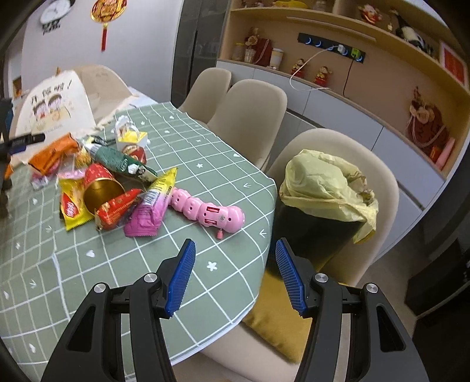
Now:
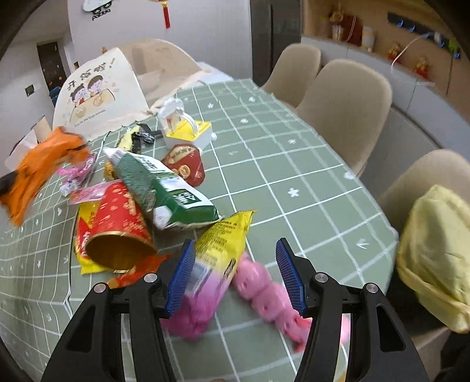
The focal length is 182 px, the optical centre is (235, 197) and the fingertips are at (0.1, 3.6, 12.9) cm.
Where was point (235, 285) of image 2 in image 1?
[172, 203]
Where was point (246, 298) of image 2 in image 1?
[179, 210]
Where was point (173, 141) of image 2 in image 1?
[123, 144]
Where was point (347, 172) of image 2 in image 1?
[235, 153]
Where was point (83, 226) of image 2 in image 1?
[66, 198]
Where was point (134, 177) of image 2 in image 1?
[110, 157]
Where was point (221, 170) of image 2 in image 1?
[156, 159]
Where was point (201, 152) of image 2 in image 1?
[143, 148]
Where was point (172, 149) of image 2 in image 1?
[124, 148]
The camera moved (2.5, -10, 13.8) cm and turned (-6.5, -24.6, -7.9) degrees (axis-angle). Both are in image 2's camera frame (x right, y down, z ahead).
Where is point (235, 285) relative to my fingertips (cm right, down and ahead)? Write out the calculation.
In image 1: (172, 203)
Lens distortion: small
Without the rotation = (172, 203) rotated by (6.5, 24.6, 7.9) degrees = (253, 179)
Disparity in y = 179 - 285 = -106 px
Pixels from centre = 179 - 197 = -18 px
Depth = (focal length · move down - pixels from centre · move ahead) / disparity = (182 · (-10) - (-18) · 13.8) / (-106) = (-1820 - (-248.4)) / (-106) = -1571.6 / (-106) = 14.8 cm
Right of the camera ≈ 0.0 cm
Down from the camera ≈ 7.8 cm
From the fingertips = (right, down, depth) - fingertips = (0.0, 7.8, 14.8) - (0.1, 3.6, 12.9) = (-0.1, 4.2, 1.9) cm
Between the fingers? no
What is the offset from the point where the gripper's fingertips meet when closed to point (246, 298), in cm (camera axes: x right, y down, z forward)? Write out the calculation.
In image 1: (179, 210)
Lens distortion: too large to triangulate
Estimated depth ≈ 13.4 cm
Right of the camera ≈ 0.9 cm
Down from the camera ≈ 8.4 cm
From the fingertips = (right, down, depth) - fingertips = (0.9, 8.4, 13.4) - (0.1, 3.6, 12.9) = (0.8, 4.8, 0.5) cm
Between the fingers? no
